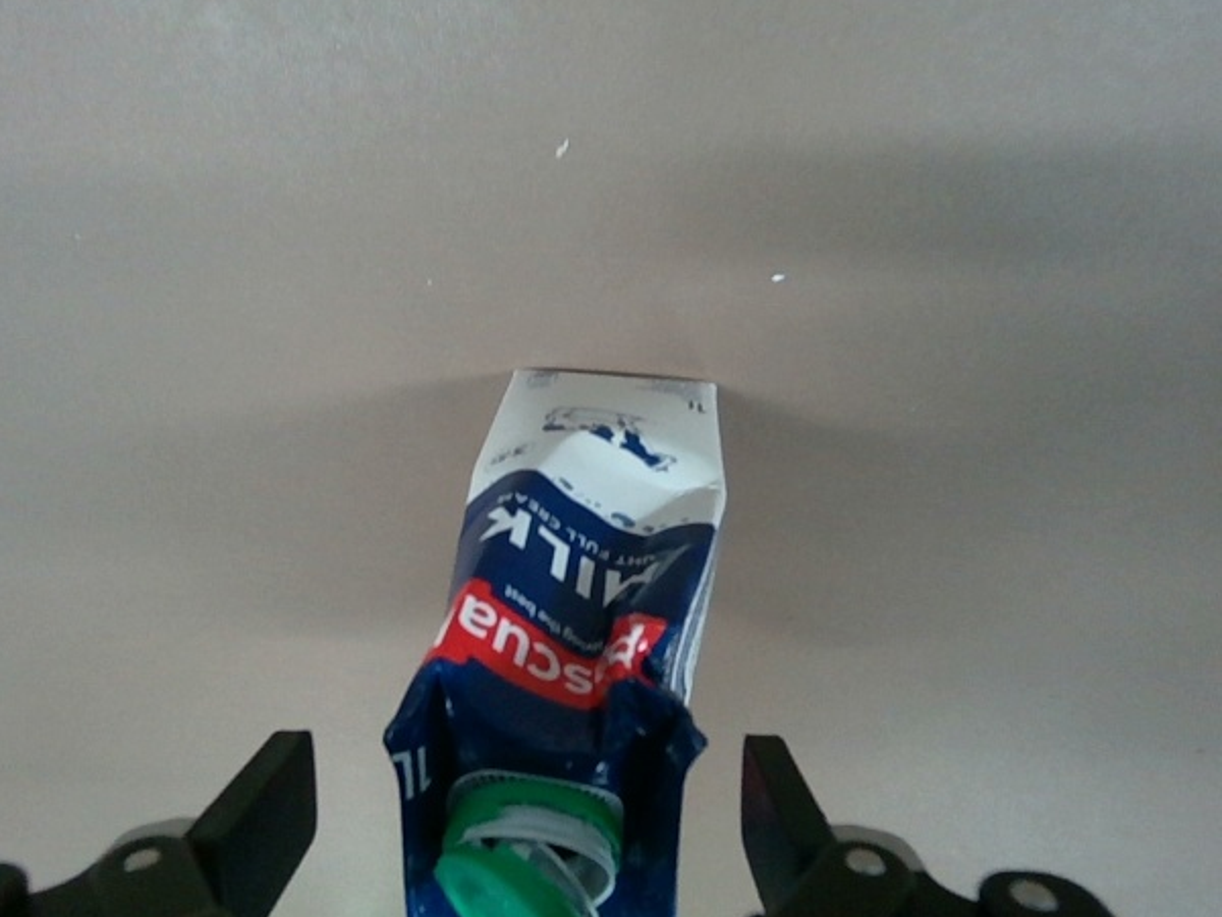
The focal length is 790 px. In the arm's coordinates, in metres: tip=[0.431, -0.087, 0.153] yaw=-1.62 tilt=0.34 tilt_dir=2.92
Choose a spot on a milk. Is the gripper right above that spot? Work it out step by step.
Milk: pixel (581, 622)
Spot straight below the gripper: (527, 786)
Offset right in the picture ≈ 0.011 m
Offset up in the picture ≈ 0.034 m
Picture right, in the arm's axes = (cos(yaw), sin(yaw)) = (cos(-1.62), sin(-1.62)) = (-0.049, -0.999)
Picture up, in the arm's axes = (-sin(yaw), cos(yaw)) = (0.999, -0.049)
Move = offset right × picture right + offset up × picture up = 0.011 × (-0.049, -0.999) + 0.034 × (0.999, -0.049) = (0.033, -0.013) m
Target = tip + move = (0.431, -0.087) + (0.033, -0.013) = (0.464, -0.100) m
Length of the move = √(0.033² + (-0.013)²) = 0.035 m
Lined up (within 0.02 m)? 0.035 ≥ 0.02, so no
